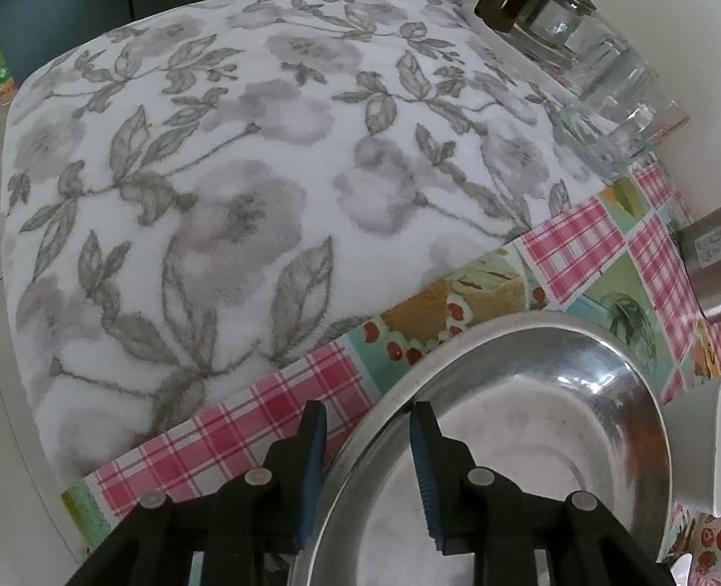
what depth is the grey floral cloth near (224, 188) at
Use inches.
Approximately 6.2 inches
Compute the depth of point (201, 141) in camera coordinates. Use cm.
Approximately 16.2 centimeters
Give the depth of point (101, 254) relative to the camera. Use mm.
Approximately 130 millimeters
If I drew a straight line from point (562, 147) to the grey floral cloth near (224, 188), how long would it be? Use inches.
Approximately 10.5 inches
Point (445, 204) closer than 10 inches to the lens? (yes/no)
Yes
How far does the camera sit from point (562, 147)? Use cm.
Approximately 24.6 centimeters
